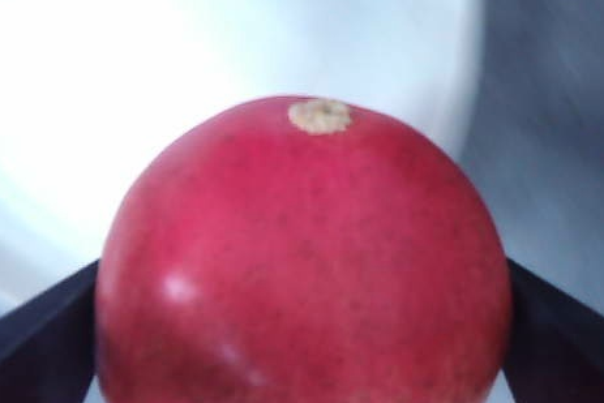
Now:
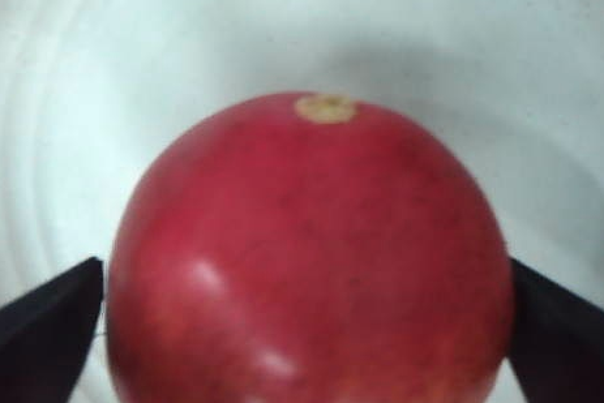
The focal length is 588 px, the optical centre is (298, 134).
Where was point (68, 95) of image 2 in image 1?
out of view
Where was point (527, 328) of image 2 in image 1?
on the gripper
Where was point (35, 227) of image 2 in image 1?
out of view
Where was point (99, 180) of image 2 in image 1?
out of view
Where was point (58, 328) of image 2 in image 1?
on the gripper
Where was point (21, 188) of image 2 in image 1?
out of view
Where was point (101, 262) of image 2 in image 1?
on the gripper
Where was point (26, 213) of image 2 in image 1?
out of view
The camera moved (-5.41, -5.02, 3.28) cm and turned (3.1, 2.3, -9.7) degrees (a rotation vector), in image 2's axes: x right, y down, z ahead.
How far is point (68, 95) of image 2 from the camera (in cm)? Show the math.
Match in image 1: out of view, so can't triangulate
Estimated depth ≈ 15.7 cm
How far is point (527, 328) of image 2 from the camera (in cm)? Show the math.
Match in image 1: it moves with the camera, so can't triangulate
Estimated depth ≈ 10.6 cm
